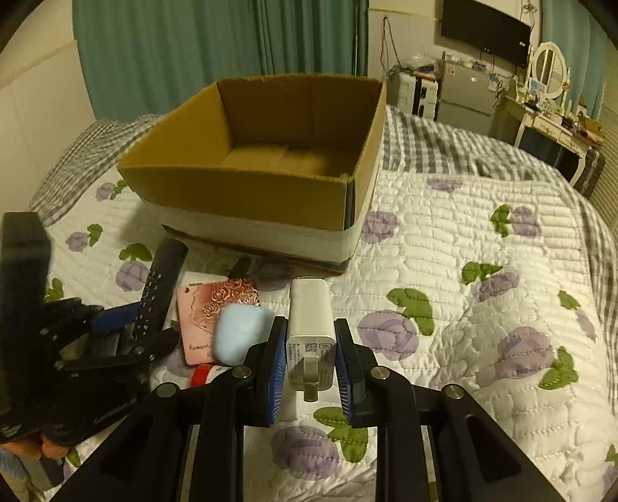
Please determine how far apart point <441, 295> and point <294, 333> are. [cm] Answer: My estimate is 14.9 centimeters.
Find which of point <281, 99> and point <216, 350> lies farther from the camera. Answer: That's point <281, 99>.
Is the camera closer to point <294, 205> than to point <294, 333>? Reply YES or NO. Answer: NO
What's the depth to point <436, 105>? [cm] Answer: The depth is 124.3 centimeters.
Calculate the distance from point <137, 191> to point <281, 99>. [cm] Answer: About 19.1 centimeters, straight-line.
